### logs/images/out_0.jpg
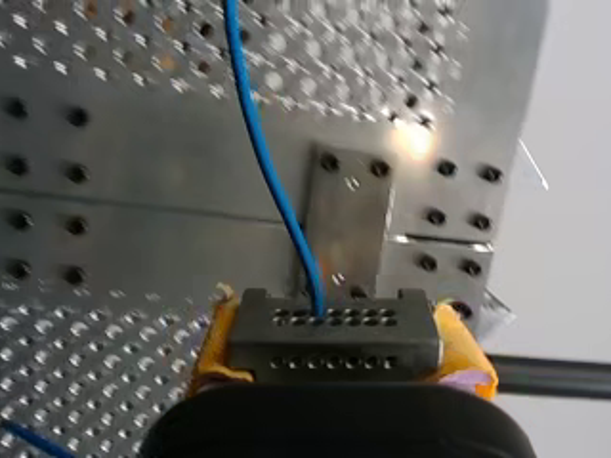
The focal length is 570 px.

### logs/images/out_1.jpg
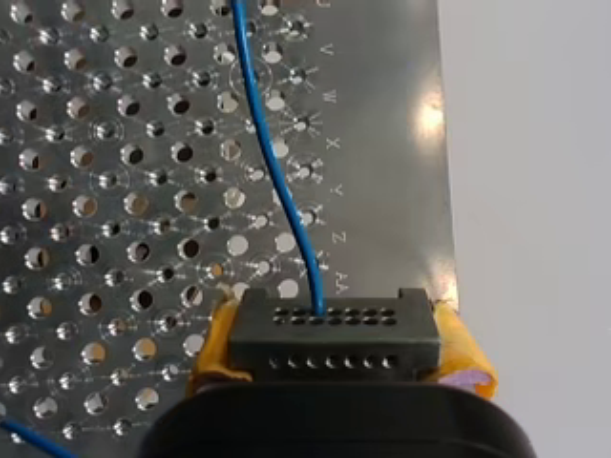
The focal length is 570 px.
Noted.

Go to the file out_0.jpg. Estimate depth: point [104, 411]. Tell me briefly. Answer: Roughly 14.6 inches from the viewpoint.
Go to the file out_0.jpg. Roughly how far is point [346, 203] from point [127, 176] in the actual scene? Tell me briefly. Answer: Looks like 5.0 inches.
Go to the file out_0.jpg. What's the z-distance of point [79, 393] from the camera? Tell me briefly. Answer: Roughly 14.4 inches from the viewpoint.
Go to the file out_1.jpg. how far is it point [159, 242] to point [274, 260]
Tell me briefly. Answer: About 1.9 inches apart.
